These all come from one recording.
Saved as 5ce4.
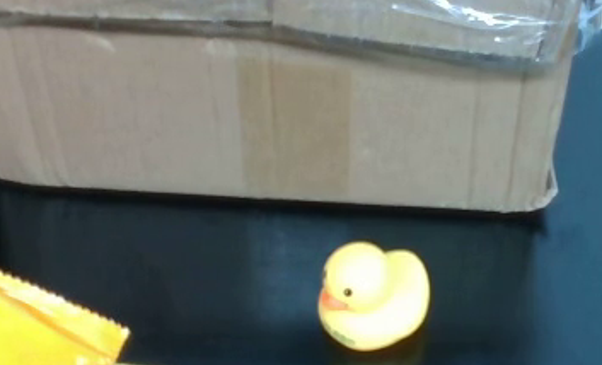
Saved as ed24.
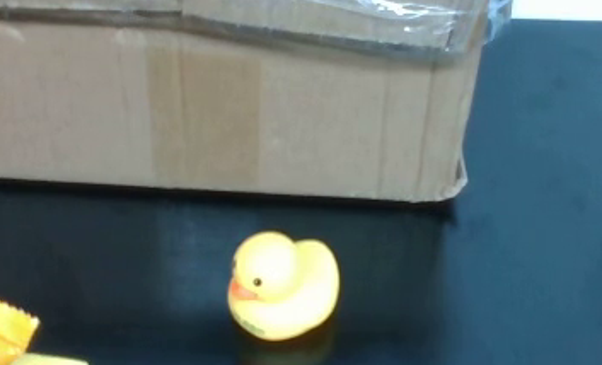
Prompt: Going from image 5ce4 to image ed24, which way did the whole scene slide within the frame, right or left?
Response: left

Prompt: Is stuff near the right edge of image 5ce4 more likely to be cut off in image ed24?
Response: no

